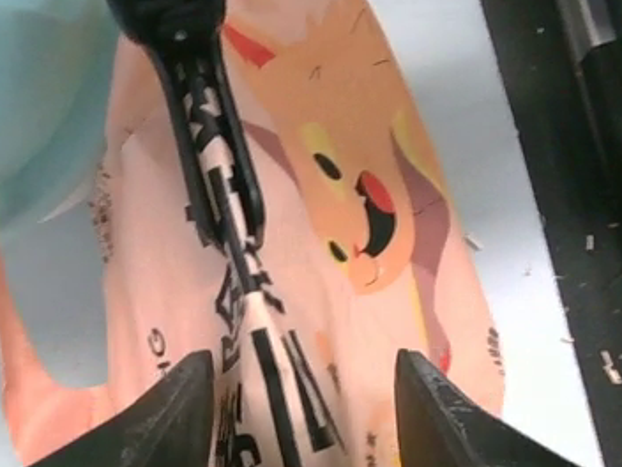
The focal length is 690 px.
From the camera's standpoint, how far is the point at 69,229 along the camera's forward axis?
12.05 inches

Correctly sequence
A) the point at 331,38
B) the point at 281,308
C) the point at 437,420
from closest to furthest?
1. the point at 437,420
2. the point at 281,308
3. the point at 331,38

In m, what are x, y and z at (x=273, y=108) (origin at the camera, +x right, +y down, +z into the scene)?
(-0.010, -0.033, 0.186)

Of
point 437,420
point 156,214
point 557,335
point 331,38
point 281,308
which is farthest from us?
point 557,335

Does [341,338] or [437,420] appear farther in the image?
[341,338]

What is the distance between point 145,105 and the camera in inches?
6.33

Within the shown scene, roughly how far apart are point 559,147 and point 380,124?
0.119 metres

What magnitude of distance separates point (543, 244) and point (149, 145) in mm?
193

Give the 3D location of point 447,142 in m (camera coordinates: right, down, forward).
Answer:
(0.060, -0.039, 0.301)

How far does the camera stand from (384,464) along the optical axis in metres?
0.162

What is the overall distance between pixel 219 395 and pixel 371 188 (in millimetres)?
99

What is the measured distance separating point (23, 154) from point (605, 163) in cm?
23.7

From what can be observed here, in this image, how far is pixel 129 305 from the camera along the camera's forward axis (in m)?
0.164

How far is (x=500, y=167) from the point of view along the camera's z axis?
0.299 metres

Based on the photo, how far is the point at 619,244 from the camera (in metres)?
0.298

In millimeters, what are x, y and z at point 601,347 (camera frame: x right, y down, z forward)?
(125, 49, 291)

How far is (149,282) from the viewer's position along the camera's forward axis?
157 mm

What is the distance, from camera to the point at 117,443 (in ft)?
0.300

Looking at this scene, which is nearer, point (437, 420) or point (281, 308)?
point (437, 420)

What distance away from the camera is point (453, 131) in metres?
0.302

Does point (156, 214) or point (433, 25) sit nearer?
point (156, 214)

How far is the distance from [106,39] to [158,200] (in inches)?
3.12

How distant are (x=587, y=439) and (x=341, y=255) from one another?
0.550 ft
